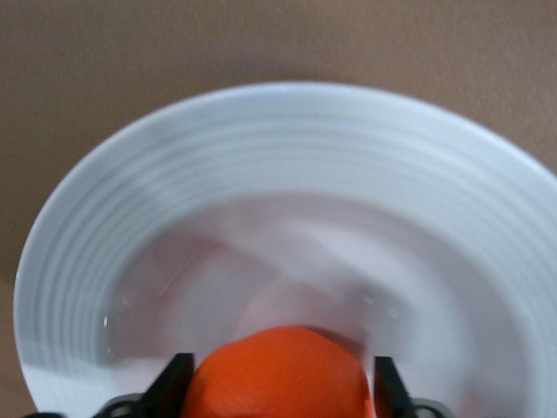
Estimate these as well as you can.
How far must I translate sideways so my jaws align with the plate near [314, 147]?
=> 0.5 inches to the right
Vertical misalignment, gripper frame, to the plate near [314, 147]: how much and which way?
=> 3.7 inches up
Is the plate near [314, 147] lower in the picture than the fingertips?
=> no
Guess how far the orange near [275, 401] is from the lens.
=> about 4.6 inches
